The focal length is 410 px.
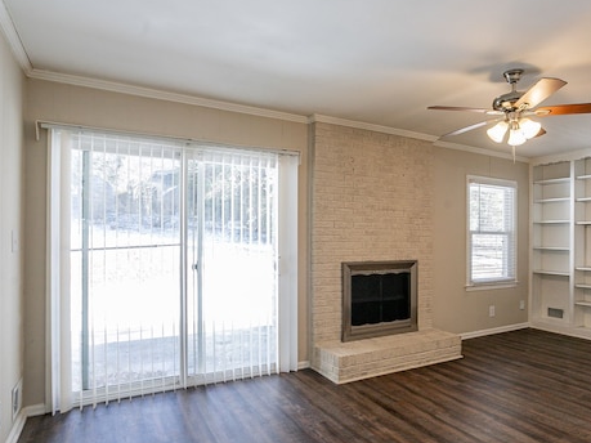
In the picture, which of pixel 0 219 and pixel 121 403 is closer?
pixel 0 219

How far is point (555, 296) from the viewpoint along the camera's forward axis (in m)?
5.78

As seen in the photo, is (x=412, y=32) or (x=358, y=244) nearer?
(x=412, y=32)

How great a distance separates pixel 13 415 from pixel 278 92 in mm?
3066

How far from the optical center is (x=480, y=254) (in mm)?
5527

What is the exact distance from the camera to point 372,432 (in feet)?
9.36

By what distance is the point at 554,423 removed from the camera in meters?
2.85

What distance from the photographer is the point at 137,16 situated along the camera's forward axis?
2511 mm

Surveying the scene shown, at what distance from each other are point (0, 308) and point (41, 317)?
0.71 meters

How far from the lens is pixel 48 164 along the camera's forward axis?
343 cm

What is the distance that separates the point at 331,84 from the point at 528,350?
12.9 feet

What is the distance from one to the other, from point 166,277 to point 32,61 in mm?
1868

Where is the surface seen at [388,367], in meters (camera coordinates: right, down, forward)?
(0.95, 1.49, 4.10)

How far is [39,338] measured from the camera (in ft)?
11.1

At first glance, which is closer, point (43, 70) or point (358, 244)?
point (43, 70)

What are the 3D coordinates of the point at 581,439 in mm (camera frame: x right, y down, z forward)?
(1955, 1495, 2583)

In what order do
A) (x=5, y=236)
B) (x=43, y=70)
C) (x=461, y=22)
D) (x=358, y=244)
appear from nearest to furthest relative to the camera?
(x=461, y=22)
(x=5, y=236)
(x=43, y=70)
(x=358, y=244)

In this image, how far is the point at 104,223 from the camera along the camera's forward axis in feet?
11.7

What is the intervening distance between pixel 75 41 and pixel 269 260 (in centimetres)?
233

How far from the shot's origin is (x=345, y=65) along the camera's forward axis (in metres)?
3.02

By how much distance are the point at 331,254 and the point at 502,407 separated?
83.5 inches

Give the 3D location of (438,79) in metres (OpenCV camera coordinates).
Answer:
(1.12, -1.11, 3.16)

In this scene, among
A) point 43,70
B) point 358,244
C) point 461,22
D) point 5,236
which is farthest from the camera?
point 358,244
